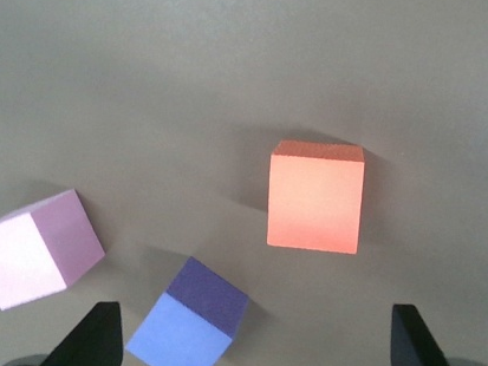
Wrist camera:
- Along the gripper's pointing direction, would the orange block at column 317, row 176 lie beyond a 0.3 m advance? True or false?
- False
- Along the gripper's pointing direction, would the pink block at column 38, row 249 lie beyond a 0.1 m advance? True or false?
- True
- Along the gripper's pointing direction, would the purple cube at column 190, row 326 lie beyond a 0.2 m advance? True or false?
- False
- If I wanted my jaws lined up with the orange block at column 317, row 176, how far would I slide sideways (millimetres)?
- 31 mm to the right
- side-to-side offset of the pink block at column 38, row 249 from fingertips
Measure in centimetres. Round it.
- 17 cm to the left
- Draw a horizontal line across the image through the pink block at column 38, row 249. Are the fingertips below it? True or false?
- True
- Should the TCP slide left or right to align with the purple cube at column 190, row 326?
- Left
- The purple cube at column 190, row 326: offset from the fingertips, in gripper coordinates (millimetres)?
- 57 mm to the left, 72 mm down, 155 mm forward
